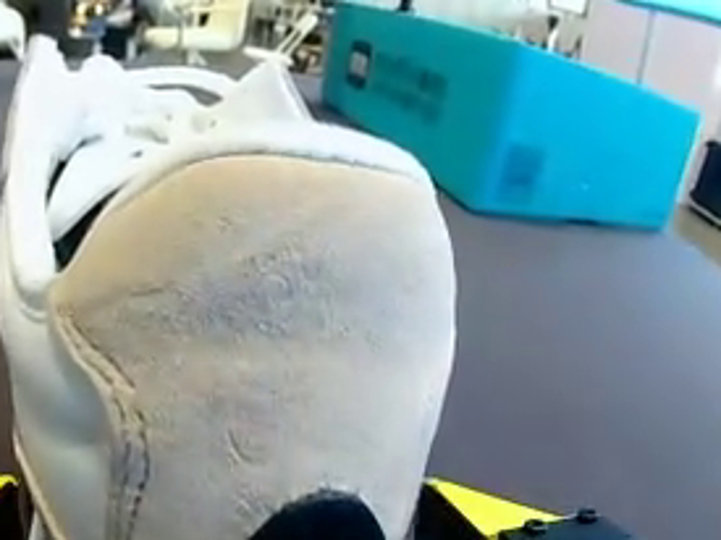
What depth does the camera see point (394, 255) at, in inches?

About 2.7 inches.

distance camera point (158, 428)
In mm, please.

Somewhere near 57 millimeters.

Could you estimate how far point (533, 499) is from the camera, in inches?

Around 7.3 inches.

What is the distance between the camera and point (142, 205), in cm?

I'd estimate 6.2 centimeters.

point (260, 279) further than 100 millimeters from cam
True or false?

false

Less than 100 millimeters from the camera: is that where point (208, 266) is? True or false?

true

